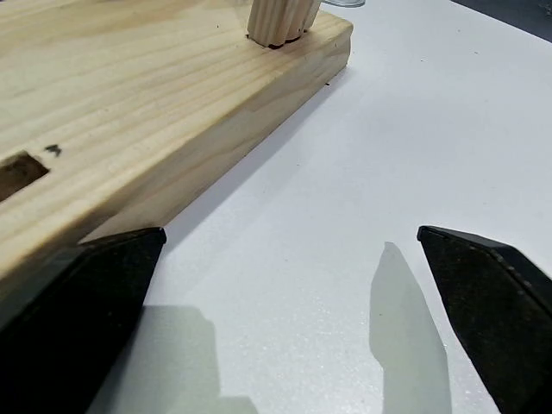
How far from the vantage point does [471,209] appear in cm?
12.7

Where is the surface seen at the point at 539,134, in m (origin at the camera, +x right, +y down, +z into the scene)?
(0.166, -0.056, 0.168)

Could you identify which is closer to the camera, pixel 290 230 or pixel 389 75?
pixel 290 230

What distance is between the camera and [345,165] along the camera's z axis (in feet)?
0.440

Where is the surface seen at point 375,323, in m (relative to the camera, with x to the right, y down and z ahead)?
(0.032, 0.037, 0.093)

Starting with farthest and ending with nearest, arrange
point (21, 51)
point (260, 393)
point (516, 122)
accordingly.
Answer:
point (516, 122)
point (21, 51)
point (260, 393)

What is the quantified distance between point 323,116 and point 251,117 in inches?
2.12

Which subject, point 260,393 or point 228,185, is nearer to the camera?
point 260,393

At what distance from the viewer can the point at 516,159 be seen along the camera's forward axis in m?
0.151

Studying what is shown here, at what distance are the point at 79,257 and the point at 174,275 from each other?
0.118 feet

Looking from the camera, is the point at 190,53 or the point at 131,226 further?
the point at 190,53

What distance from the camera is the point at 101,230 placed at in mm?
77

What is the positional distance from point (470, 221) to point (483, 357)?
7.5 cm

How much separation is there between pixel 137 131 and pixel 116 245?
0.137 feet

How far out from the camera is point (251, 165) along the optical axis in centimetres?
12.7

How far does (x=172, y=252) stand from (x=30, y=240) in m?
0.041

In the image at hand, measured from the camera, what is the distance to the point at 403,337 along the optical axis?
91mm

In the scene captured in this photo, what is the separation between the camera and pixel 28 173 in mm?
76

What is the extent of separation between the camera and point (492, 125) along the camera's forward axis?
0.167m

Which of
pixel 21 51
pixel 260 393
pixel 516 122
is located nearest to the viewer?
pixel 260 393

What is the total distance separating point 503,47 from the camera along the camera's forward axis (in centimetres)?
24.2

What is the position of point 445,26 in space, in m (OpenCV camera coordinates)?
(0.154, -0.187, 0.250)

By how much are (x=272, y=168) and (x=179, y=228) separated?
0.169 feet
